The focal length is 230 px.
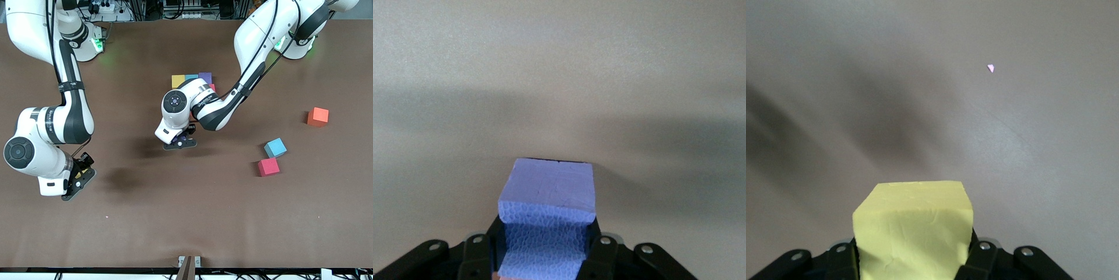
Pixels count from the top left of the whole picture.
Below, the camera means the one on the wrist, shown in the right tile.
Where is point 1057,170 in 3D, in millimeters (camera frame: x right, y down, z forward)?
(170, 41, 306)

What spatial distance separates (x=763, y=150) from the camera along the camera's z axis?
32.3 centimetres

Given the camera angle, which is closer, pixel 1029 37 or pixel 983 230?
pixel 1029 37

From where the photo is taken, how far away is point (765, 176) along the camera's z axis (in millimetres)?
330

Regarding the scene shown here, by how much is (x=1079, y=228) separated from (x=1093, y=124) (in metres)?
0.150

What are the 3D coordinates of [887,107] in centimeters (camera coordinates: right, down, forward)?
(-6.2, -4.5, 30.3)

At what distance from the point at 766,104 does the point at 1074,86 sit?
41.4 cm

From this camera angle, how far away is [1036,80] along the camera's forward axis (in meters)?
0.286

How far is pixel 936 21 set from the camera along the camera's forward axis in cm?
28.0

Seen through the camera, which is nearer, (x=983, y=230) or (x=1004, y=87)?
(x=1004, y=87)

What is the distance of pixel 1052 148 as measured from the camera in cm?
30.1

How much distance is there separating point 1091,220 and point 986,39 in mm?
289

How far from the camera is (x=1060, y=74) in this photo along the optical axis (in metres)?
0.283

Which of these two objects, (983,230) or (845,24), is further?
(983,230)

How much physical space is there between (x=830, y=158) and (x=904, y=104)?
0.132m

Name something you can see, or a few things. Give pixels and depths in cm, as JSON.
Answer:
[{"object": "yellow cube", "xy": [914, 230], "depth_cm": 11.4}]

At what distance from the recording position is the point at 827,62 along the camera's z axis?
0.972ft

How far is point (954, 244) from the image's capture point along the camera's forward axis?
11.6 cm
